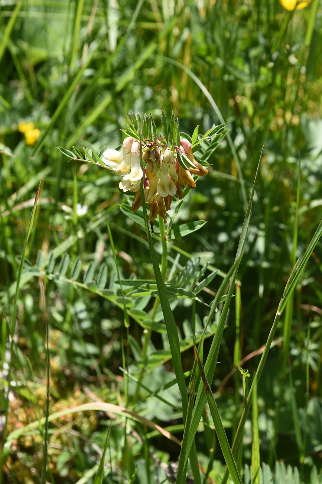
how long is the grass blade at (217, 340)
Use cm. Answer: around 14 centimetres
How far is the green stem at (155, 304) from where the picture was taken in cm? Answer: around 37 centimetres
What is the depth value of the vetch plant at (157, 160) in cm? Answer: around 30 centimetres
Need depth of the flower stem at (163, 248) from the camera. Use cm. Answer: around 34 centimetres
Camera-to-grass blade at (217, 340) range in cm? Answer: around 29 centimetres
